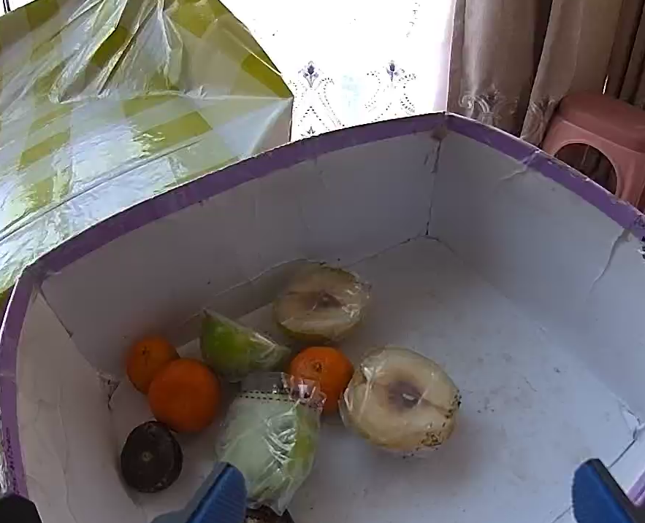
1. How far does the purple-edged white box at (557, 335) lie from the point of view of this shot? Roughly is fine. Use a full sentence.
The purple-edged white box at (557, 335) appears at a camera distance of 0.28 m.
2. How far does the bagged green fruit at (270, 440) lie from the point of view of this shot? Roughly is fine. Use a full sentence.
The bagged green fruit at (270, 440) appears at a camera distance of 0.20 m.
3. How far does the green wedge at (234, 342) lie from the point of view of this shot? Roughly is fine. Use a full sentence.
The green wedge at (234, 342) appears at a camera distance of 0.25 m.
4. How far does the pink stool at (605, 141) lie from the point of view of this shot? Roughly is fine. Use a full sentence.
The pink stool at (605, 141) appears at a camera distance of 0.88 m.
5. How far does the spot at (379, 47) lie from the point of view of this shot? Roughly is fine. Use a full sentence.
The spot at (379, 47) appears at a camera distance of 1.00 m.
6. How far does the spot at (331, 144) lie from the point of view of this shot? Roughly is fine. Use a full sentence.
The spot at (331, 144) appears at a camera distance of 0.29 m.
